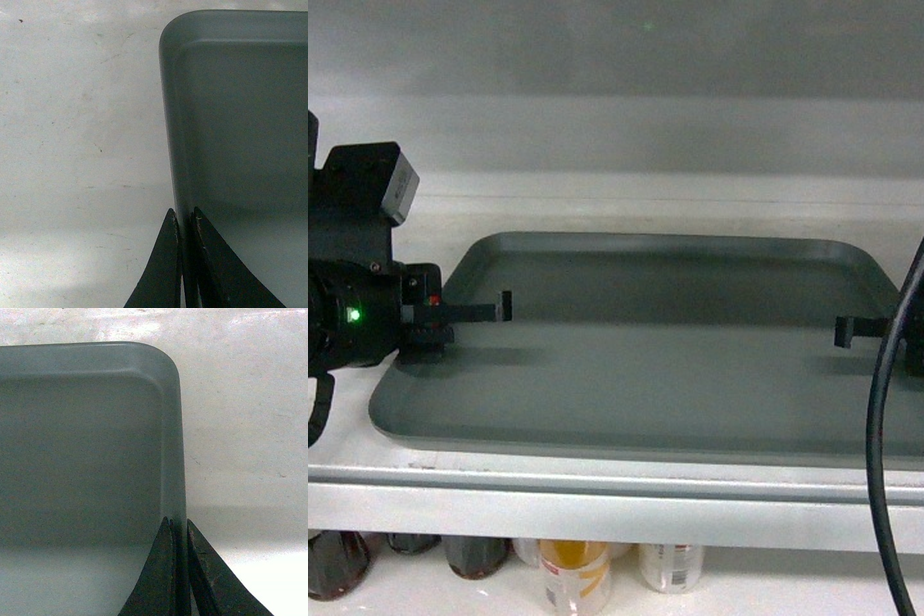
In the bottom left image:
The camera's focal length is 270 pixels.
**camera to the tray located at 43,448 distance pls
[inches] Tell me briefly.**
I'd say 5.3 inches.

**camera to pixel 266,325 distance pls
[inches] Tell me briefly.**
I'd say 7.9 inches.

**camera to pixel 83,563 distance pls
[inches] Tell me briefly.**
I'd say 3.9 inches.

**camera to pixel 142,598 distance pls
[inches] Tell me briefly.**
I'd say 2.5 inches.

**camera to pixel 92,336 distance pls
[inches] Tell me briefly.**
I'd say 8.1 inches.

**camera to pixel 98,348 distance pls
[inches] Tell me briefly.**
I'd say 6.2 inches.

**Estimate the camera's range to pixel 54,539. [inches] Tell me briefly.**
Maybe 4.1 inches.

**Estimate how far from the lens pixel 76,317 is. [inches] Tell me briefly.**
I'd estimate 8.7 inches.

